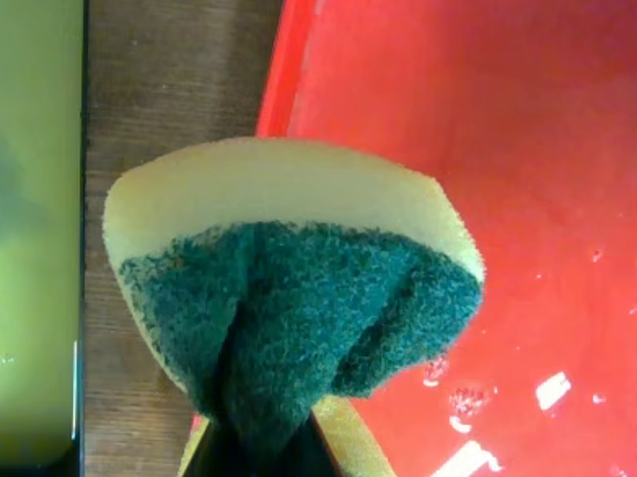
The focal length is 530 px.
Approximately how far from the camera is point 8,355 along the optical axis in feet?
0.64

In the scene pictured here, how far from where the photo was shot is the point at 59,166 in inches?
7.32

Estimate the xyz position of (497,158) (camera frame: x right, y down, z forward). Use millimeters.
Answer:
(74, -33, 227)

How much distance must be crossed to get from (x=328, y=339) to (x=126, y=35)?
0.16 metres

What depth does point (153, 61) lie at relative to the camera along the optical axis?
18.9cm

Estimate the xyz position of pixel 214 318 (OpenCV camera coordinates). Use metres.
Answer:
(-0.014, 0.011, 0.070)

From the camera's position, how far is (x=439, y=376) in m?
0.24

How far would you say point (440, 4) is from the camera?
0.686 feet

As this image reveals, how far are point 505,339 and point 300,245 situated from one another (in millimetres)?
204

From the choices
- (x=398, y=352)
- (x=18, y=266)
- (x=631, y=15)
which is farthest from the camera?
(x=631, y=15)

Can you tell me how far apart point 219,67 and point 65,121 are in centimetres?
6.0

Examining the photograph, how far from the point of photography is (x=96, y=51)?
18.4 centimetres

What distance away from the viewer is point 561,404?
0.852 feet

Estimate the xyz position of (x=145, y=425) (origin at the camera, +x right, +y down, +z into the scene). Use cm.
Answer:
(-7.3, 7.9, 21.7)

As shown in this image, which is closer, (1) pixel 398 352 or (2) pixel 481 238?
(1) pixel 398 352

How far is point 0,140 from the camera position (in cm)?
17.9

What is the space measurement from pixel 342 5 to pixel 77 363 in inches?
6.80

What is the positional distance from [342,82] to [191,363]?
158 mm

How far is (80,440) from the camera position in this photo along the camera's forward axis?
201mm

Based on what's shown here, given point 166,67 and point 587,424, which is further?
point 587,424

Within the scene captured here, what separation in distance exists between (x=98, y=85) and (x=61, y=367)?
0.11 meters

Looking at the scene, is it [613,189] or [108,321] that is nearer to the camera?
[108,321]

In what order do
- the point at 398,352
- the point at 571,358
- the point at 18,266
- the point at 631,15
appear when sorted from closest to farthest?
1. the point at 398,352
2. the point at 18,266
3. the point at 631,15
4. the point at 571,358
